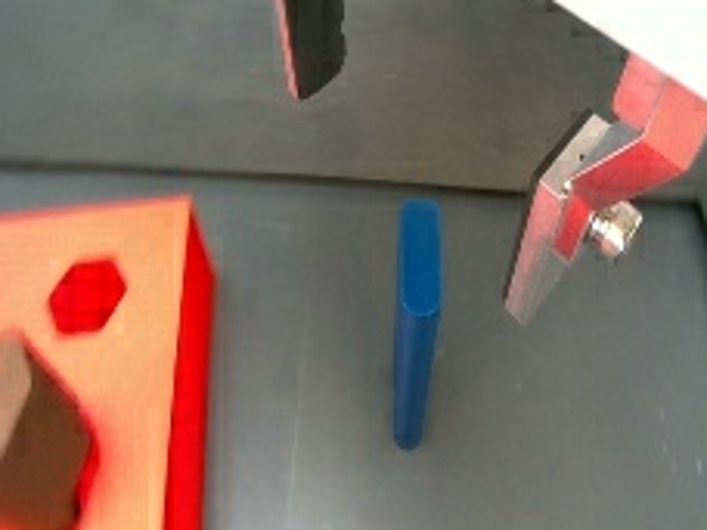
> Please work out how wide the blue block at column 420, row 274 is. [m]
0.013 m
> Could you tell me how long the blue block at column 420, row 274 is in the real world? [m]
0.103 m
